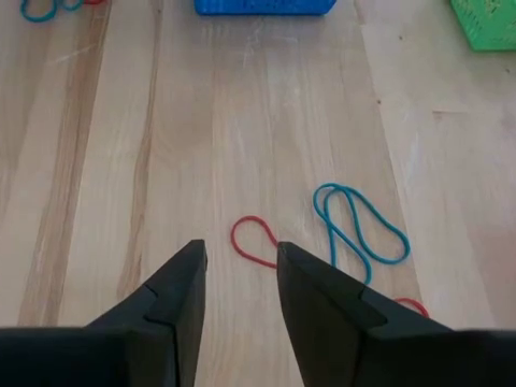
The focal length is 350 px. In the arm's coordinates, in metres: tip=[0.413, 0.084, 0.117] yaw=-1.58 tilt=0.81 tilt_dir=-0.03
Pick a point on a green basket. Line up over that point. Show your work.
Green basket: at (505, 25)
Where the gripper would land: (223, 308)
Offset right in the picture ≈ 0.239 m
Offset up in the picture ≈ 0.228 m
Picture right, in the arm's axes = (cos(yaw), sin(yaw)) = (cos(-1.58), sin(-1.58)) = (-0.009, -1.000)
Picture up, in the arm's axes = (-sin(yaw), cos(yaw)) = (1.000, -0.009)
Move = offset right × picture right + offset up × picture up = 0.239 × (-0.009, -1.000) + 0.228 × (1.000, -0.009) = (0.226, -0.241) m
New position = tip + move = (0.413, 0.084) + (0.226, -0.241) = (0.639, -0.157) m
Length of the move = √(0.226² + (-0.241)²) = 0.330 m
Lined up before the move (within 0.02 m)? 0.330 ≥ 0.02, so no
